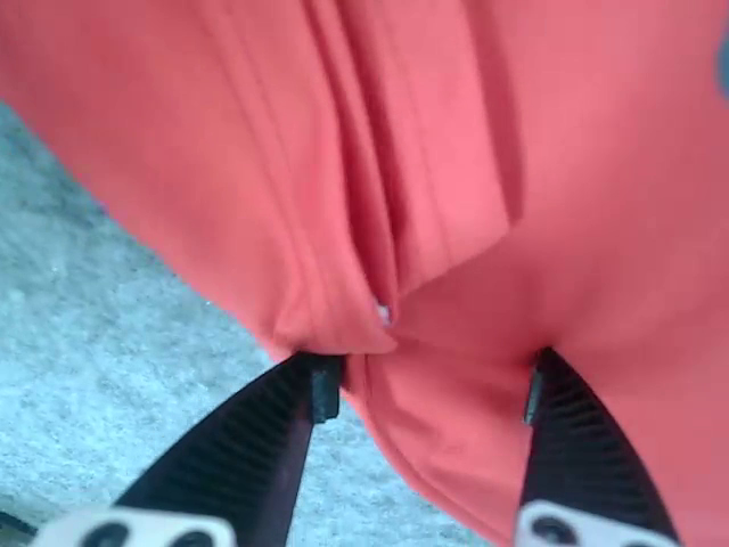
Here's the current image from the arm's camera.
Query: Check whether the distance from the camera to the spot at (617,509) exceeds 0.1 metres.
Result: No
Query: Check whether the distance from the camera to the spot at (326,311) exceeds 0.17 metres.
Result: No
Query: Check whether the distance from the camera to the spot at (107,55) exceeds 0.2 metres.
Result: No
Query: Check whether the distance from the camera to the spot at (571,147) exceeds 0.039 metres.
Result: Yes
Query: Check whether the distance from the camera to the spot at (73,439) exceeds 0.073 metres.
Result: Yes
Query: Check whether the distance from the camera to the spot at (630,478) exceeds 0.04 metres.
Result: Yes
